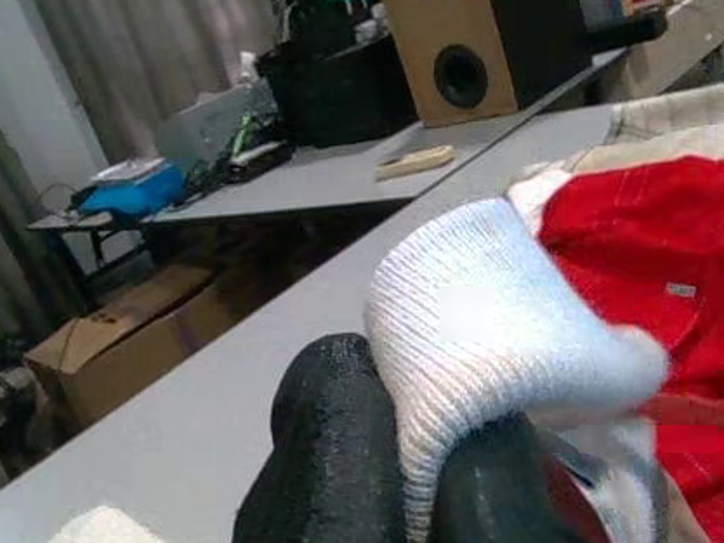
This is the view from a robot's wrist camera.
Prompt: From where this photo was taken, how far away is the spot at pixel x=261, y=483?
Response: The camera is 6.4 centimetres from the spot at pixel x=261, y=483.

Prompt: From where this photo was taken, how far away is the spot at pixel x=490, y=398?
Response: The camera is 6.5 centimetres from the spot at pixel x=490, y=398.

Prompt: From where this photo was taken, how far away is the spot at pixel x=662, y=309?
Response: The camera is 44.3 centimetres from the spot at pixel x=662, y=309.

